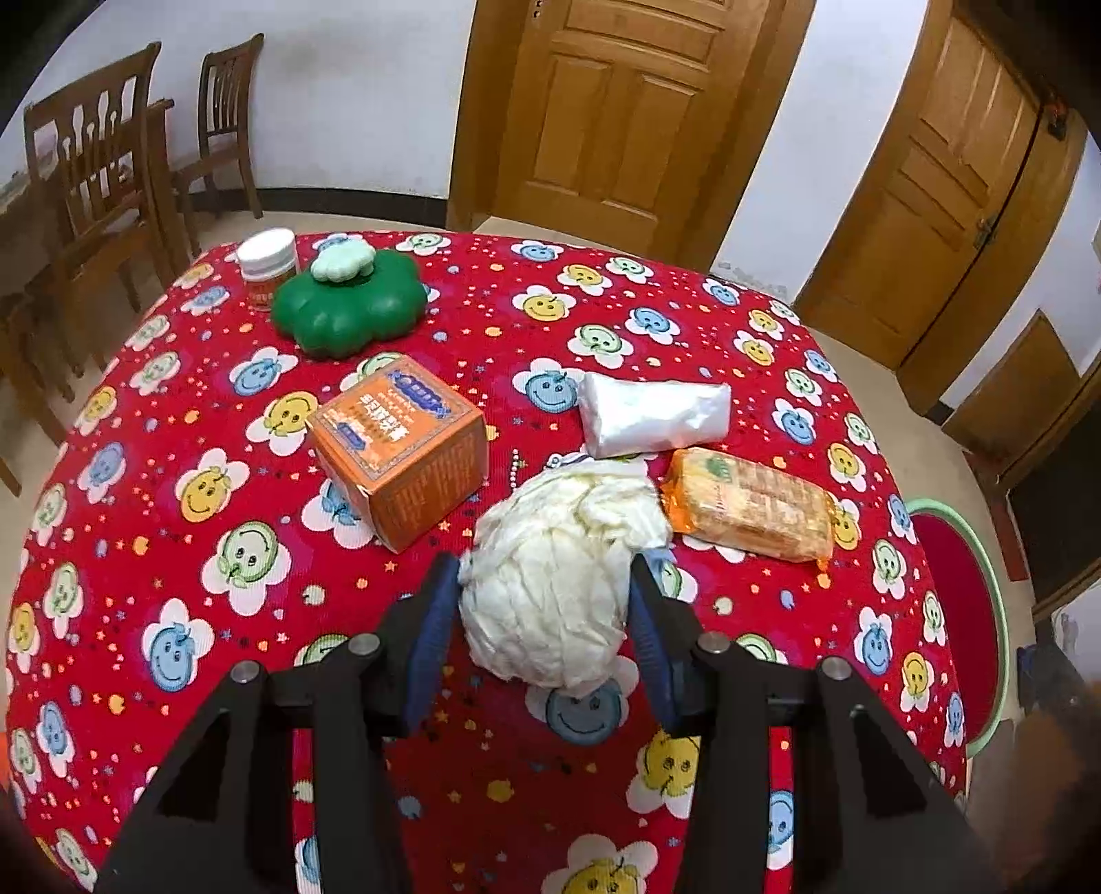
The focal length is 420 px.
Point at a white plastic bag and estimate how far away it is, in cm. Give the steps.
Position in the image: (651, 412)
Edge pixels: (655, 382), (655, 452)
Size in pixels = 452 − 382 = 70 px
Actual size ≈ 3.2 cm
Depth = focal length × actual size ÷ size in pixels = 420 × 3.2 ÷ 70 = 19.2 cm
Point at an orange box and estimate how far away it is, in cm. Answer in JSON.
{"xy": [403, 448], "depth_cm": 12.4}
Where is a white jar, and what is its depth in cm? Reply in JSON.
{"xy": [269, 265], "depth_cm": 19.6}
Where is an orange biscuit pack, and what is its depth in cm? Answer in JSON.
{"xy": [749, 505], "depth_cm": 16.5}
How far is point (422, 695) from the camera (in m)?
0.071
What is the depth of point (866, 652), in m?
0.149
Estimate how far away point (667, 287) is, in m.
0.304
